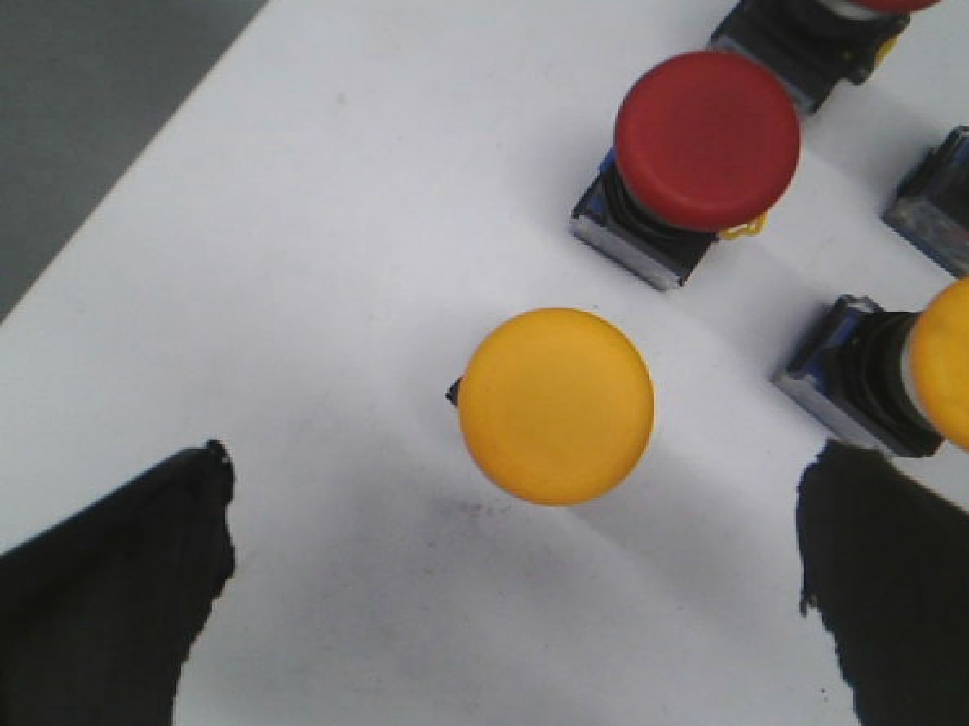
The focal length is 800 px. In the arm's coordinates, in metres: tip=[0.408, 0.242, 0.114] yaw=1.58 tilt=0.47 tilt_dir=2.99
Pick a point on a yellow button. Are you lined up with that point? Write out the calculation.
Yellow button: at (558, 405)
Spot straight below the gripper: (479, 477)
Offset right in the picture ≈ 0.010 m
Offset up in the picture ≈ 0.021 m
Picture right, in the arm's axes = (cos(yaw), sin(yaw)) = (cos(1.58), sin(1.58)) = (-0.009, 1.000)
Picture up, in the arm's axes = (-sin(yaw), cos(yaw)) = (-1.000, -0.009)
Move = offset right · picture right + offset up · picture up = 0.010 · (-0.009, 1.000) + 0.021 · (-1.000, -0.009) = (-0.021, 0.010) m
Target = tip + move = (0.408, 0.242) + (-0.021, 0.010) = (0.387, 0.252) m
Distance to move = √((-0.021)² + 0.010²) = 0.023 m
Lined up (within 0.02 m)? 0.023 ≥ 0.02, so no
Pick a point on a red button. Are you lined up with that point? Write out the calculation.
Red button: at (707, 139)
Spot straight below the gripper: (479, 477)
Offset right in the picture ≈ 0.040 m
Offset up in the picture ≈ 0.076 m
Picture right, in the arm's axes = (cos(yaw), sin(yaw)) = (cos(1.58), sin(1.58)) = (-0.009, 1.000)
Picture up, in the arm's axes = (-sin(yaw), cos(yaw)) = (-1.000, -0.009)
Move = offset right · picture right + offset up · picture up = 0.040 · (-0.009, 1.000) + 0.076 · (-1.000, -0.009) = (-0.076, 0.039) m
Target = tip + move = (0.408, 0.242) + (-0.076, 0.039) = (0.332, 0.281) m
Distance to move = √((-0.076)² + 0.039²) = 0.085 m
Lined up (within 0.02 m)? 0.085 ≥ 0.02, so no
